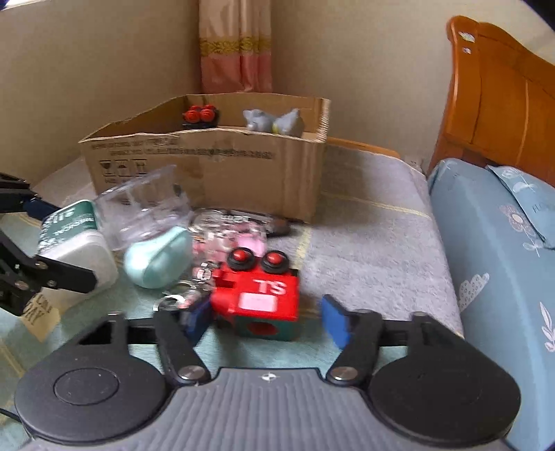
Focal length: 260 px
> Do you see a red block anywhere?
Yes
